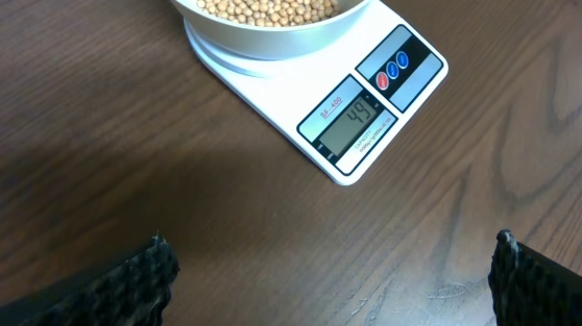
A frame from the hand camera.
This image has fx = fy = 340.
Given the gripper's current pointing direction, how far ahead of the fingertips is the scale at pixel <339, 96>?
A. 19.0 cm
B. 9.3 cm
A
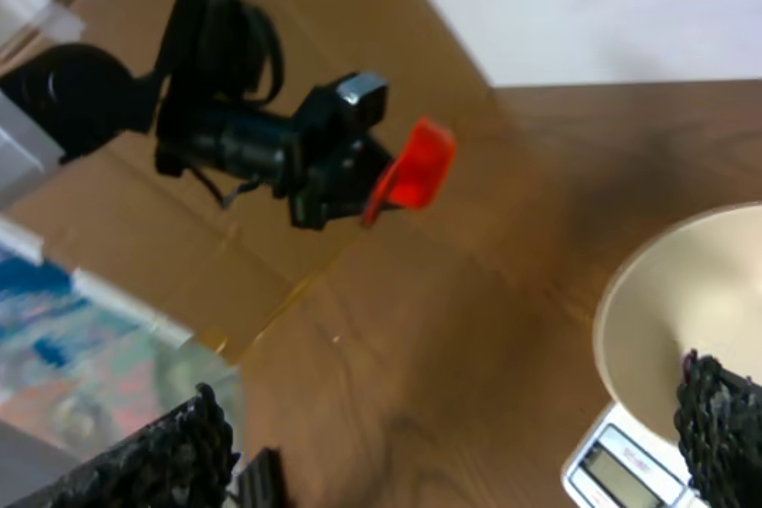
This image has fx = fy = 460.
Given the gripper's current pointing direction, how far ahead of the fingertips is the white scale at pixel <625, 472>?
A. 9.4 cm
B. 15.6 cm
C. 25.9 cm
B
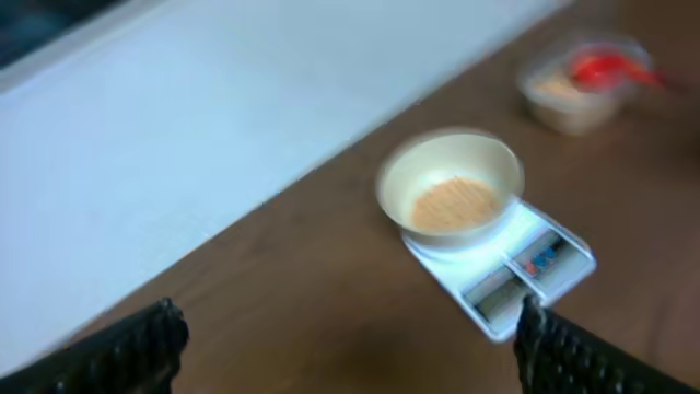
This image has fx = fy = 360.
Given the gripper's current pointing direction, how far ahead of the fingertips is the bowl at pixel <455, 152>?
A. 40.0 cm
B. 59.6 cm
A
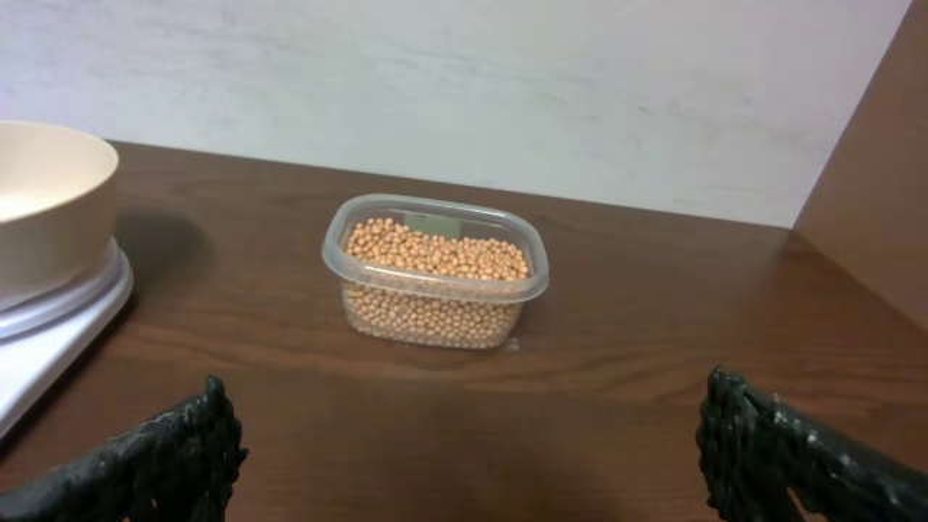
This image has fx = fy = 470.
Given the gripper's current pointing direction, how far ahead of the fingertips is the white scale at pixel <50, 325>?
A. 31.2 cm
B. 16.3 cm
B
